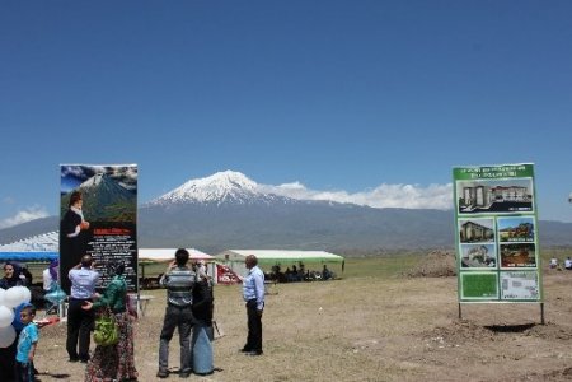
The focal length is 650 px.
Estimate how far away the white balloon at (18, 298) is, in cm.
844.5
